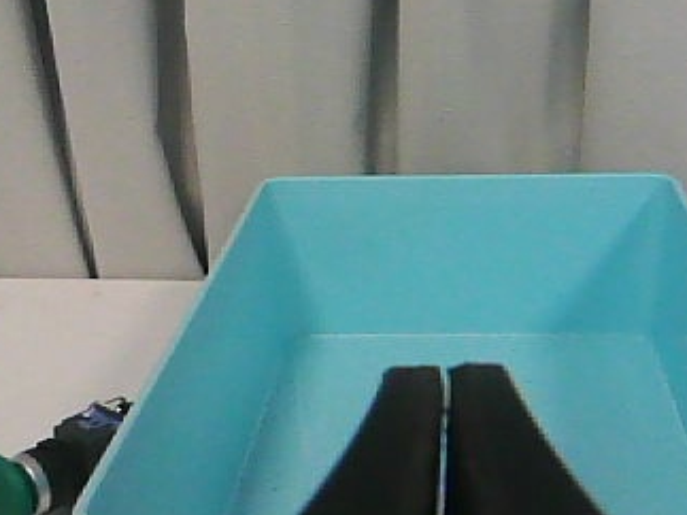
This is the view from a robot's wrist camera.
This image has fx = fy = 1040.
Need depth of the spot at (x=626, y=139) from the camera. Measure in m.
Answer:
0.61m
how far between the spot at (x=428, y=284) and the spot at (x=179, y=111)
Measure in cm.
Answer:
20cm
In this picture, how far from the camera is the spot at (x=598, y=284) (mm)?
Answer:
599mm
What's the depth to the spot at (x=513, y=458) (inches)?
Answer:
4in
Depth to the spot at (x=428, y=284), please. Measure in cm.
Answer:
61cm
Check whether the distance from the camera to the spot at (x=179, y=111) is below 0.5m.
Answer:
nope
